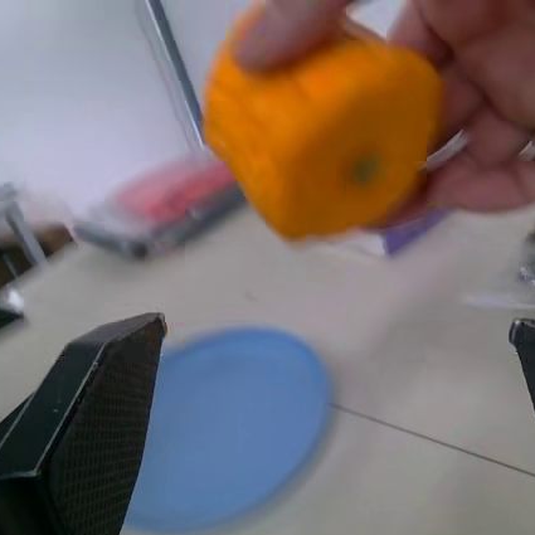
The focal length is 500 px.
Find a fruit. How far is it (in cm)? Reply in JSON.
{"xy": [320, 125], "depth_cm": 12.5}
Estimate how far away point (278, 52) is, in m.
0.13
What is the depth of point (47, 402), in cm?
6.6
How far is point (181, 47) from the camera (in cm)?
88.5
